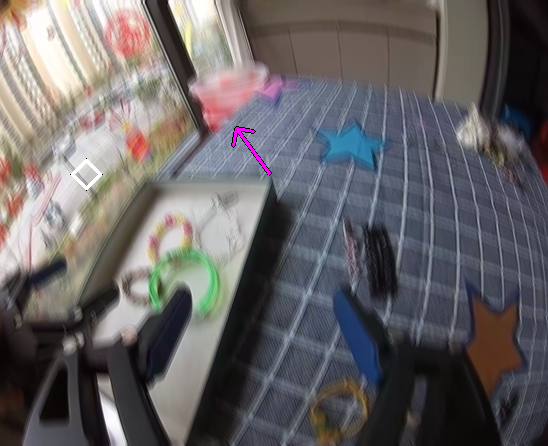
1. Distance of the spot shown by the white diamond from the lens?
Approximately 0.658 m
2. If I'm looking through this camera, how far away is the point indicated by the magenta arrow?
Approximately 0.406 m
